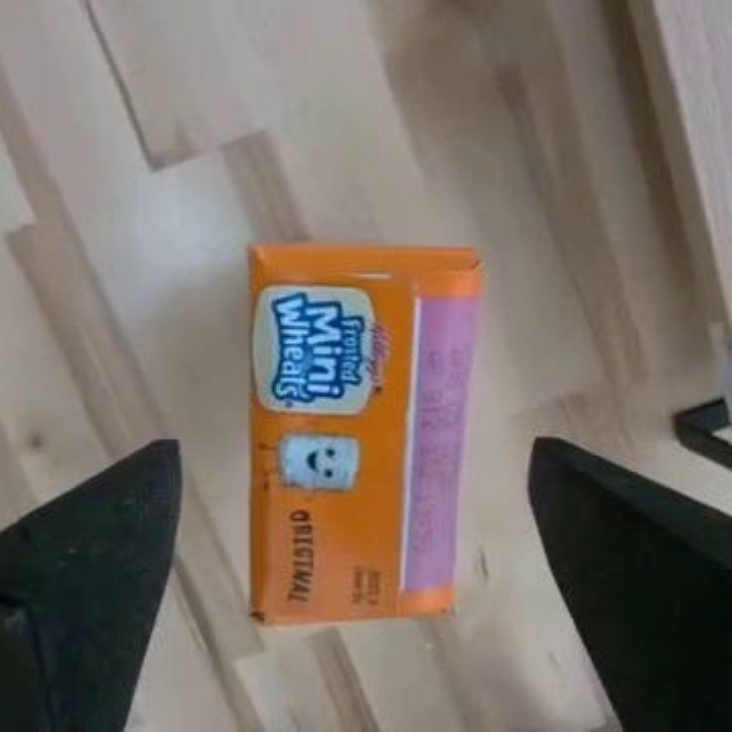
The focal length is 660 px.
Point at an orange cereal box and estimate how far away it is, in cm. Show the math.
Location: (364, 436)
Endpoints: (364, 247), (364, 619)
Span in the image = 619 − 247 = 372 px
True span ≈ 6.7 cm
Distance from the camera = focal length × true span / span in the image = 660 × 6.7 / 372 = 11.9 cm
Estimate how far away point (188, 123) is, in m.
0.226
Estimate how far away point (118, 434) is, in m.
0.244
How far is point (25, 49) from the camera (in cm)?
22.2
